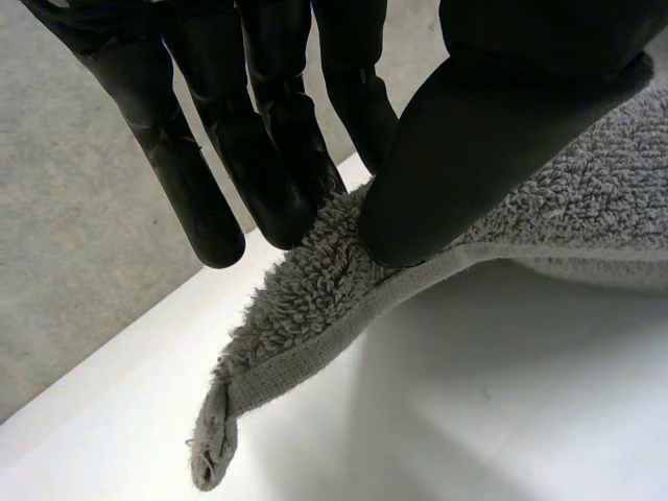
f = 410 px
Estimate the real-world distance between the spot at (108, 474) and the spot at (156, 439). (Unit: millimeters)
Approximately 48 mm
Estimate the real-world distance between the spot at (49, 320) and the spot at (42, 482). (Unit: millimeters)
Approximately 240 mm
Estimate the real-world distance between the spot at (51, 205) and the spot at (89, 324). (Unit: millimeters)
Approximately 173 mm
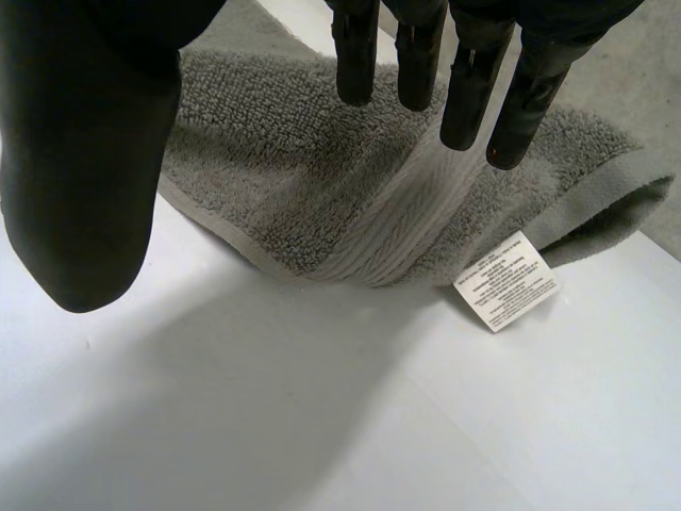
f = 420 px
Estimate the real-world distance between the spot at (647, 33) and the spot at (487, 493). (Unit: millimeters)
Approximately 592 mm
Estimate the real-world distance between the spot at (248, 382) and the spot at (673, 252). (Unit: millimeters)
Approximately 632 mm
Estimate the real-world distance between the spot at (648, 240) and the spot at (632, 77). (Unit: millimeters)
Approximately 217 mm
